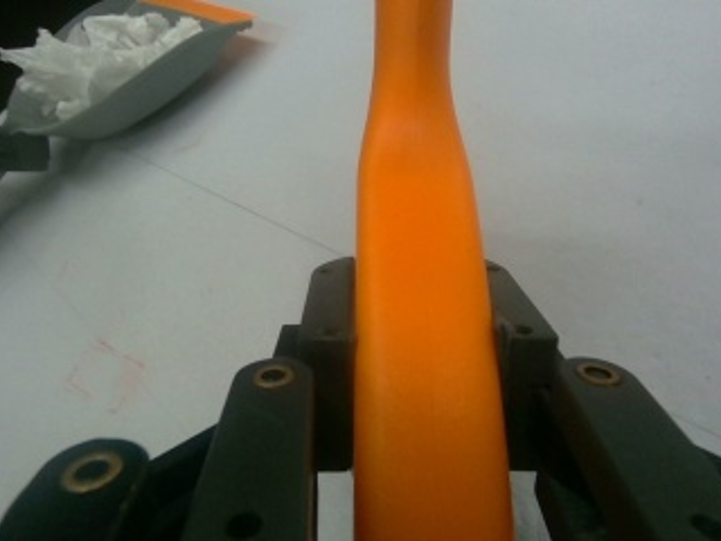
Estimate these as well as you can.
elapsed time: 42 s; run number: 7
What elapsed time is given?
42 s
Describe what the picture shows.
A dark gripper holds a smooth orange handle above a pale surface, with a grey scoop holding crumpled white material at the upper left.
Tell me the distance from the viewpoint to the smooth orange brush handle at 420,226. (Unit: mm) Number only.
90
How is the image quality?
Slightly soft and grainy
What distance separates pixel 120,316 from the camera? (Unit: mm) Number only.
241
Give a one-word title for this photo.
Gripping
